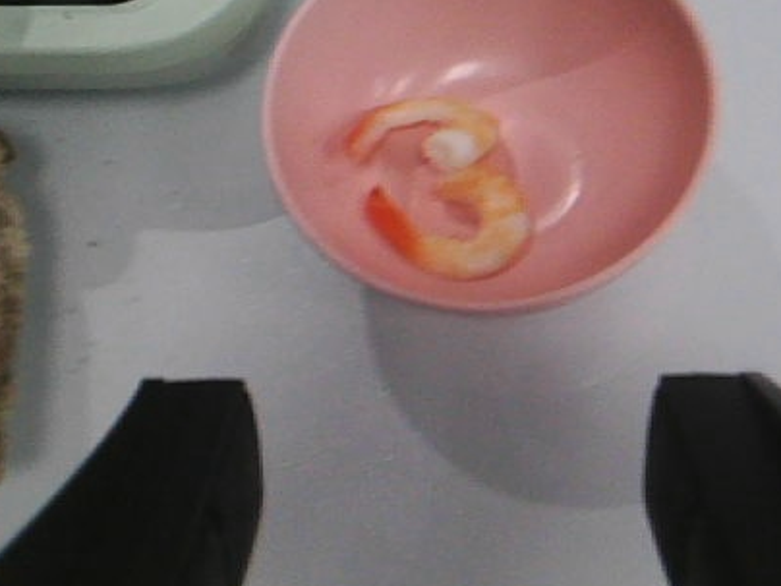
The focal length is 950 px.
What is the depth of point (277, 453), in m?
0.308
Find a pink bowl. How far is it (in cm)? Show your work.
Location: (629, 39)
Edges: (265, 114), (712, 114)
Size in pixels = 712 − 265 = 447 px
Physical size ≈ 13.2 cm
Depth = focal length × physical size / size in pixels = 950 × 13.2 / 447 = 28.1 cm
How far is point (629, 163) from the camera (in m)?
0.309
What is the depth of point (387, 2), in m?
0.320
